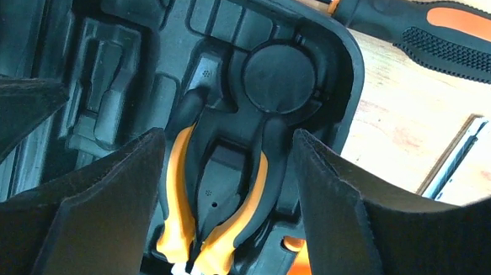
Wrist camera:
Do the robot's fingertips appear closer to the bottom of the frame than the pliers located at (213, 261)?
No.
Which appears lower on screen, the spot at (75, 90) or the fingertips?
The fingertips.
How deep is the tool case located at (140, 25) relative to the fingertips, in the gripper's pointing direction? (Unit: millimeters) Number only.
56
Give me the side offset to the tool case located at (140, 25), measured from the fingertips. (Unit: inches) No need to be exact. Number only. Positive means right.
-2
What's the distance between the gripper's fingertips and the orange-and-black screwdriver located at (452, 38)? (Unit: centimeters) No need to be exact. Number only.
11
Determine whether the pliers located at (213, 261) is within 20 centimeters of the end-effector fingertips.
Yes.
